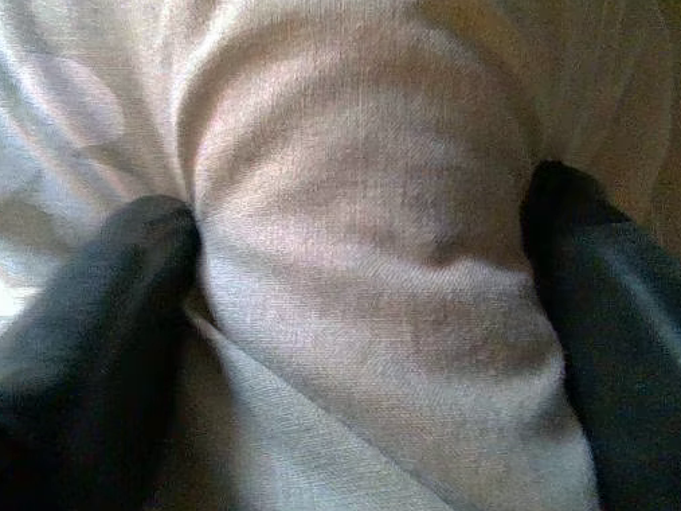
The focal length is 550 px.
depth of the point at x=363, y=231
The z-distance from the camera to the point at x=363, y=231 is 6.7 cm.
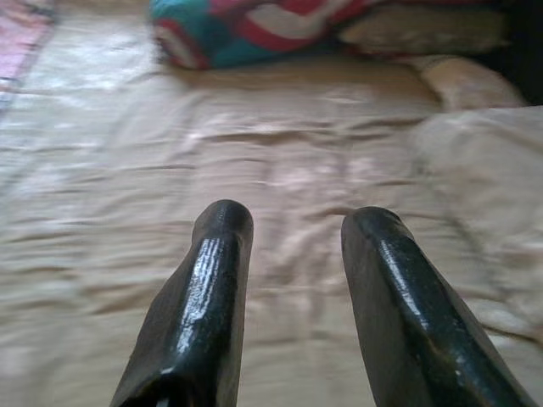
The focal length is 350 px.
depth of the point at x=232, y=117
The z-distance from the camera to the point at x=232, y=117 is 72.9 cm.
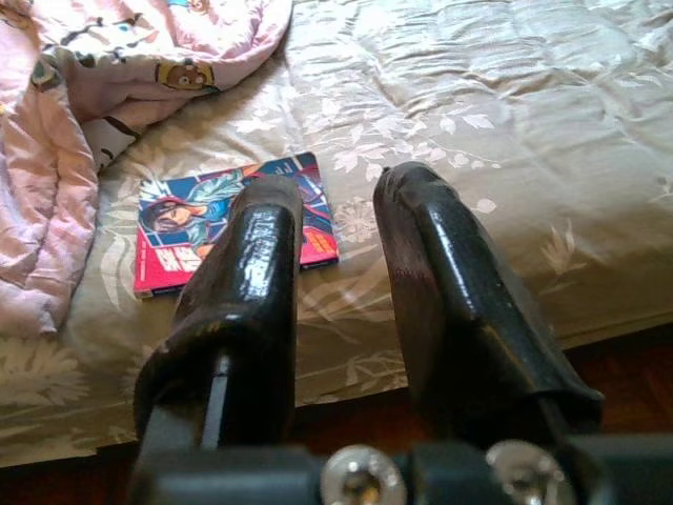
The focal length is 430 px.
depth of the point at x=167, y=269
The z-distance from the camera to the point at x=167, y=269 is 42.5 cm.
